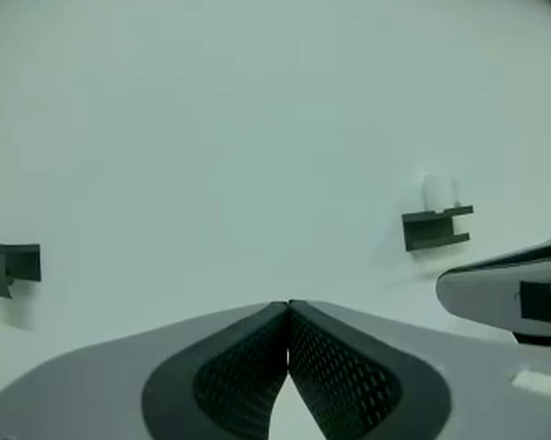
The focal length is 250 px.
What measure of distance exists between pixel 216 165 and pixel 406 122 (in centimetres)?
56.7

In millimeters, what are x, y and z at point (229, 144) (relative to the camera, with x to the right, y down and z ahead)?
(-119, -191, 616)

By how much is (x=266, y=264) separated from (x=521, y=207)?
886 millimetres

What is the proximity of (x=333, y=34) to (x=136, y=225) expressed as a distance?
2.665ft

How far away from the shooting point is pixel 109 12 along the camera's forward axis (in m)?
0.603

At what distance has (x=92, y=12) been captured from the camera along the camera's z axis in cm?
59.8

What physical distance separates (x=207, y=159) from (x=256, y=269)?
0.295 metres

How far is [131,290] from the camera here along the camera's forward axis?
0.580 metres

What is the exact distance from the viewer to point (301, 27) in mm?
650

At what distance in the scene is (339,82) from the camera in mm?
650

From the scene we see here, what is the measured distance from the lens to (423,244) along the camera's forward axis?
598 millimetres

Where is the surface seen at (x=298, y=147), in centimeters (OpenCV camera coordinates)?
(5.8, -18.7, 63.0)

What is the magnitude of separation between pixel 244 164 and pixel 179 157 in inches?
6.57

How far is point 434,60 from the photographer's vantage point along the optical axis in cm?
68.0

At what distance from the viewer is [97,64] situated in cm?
59.4

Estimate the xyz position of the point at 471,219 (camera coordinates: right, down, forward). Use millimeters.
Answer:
(595, 19, 652)

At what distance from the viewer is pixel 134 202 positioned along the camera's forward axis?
59.0 centimetres

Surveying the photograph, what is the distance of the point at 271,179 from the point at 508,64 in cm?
118.5
